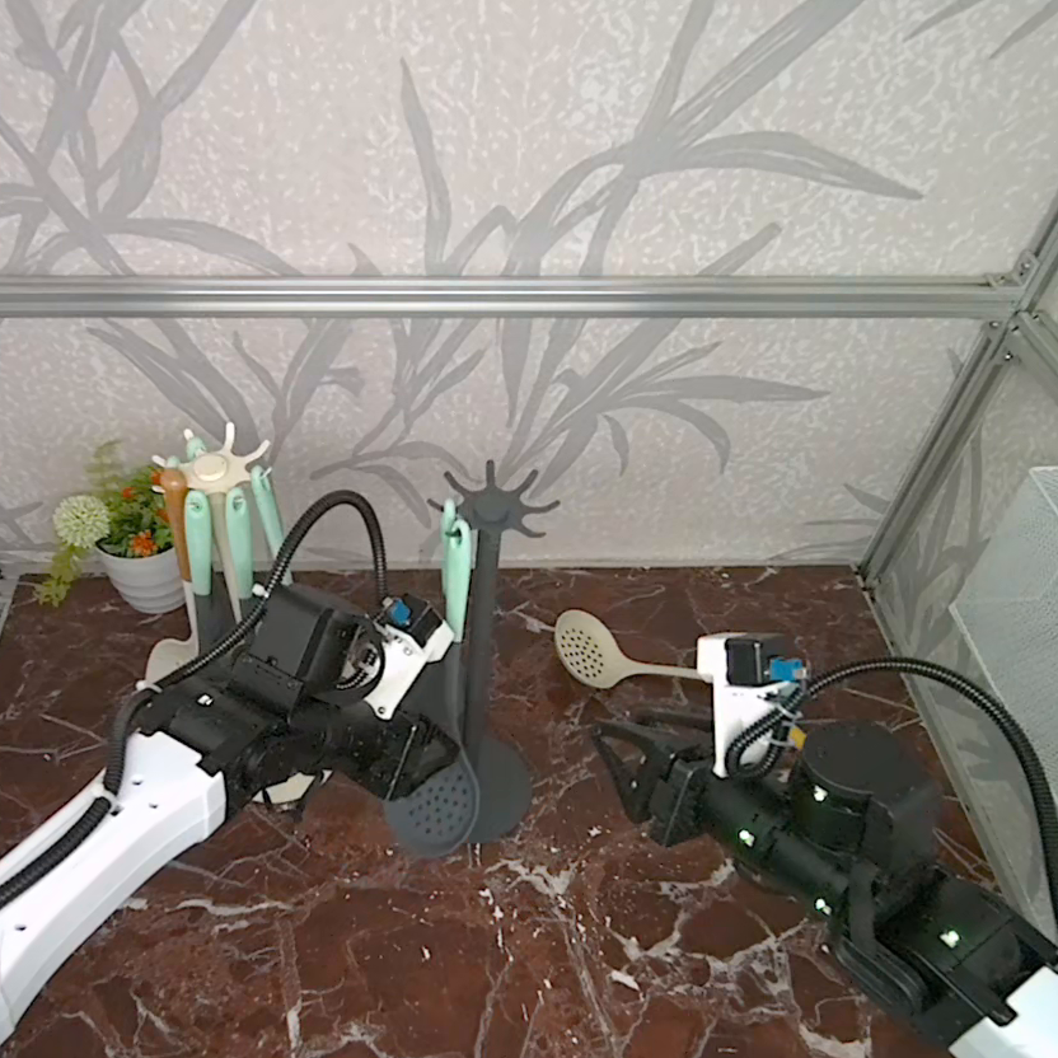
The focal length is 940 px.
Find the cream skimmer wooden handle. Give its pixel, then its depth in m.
(176, 481), 0.727 m
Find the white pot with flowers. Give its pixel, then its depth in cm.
(136, 563), 109.7 cm
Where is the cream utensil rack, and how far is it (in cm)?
(220, 471), 74.3 cm
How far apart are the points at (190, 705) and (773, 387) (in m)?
0.818
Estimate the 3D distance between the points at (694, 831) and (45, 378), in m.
0.841
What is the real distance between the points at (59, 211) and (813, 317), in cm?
78.6
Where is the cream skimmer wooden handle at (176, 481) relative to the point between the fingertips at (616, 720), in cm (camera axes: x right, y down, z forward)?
-33.6, -18.4, 2.4
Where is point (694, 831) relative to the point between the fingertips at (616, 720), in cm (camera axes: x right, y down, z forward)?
3.8, 7.0, -6.6
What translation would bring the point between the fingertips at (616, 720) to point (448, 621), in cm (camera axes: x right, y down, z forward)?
-12.4, -7.5, 3.1
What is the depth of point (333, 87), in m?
0.832
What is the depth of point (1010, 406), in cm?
101.3
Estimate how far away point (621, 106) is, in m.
0.845
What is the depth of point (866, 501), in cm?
119.1
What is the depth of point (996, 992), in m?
0.486
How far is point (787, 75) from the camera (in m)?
0.828
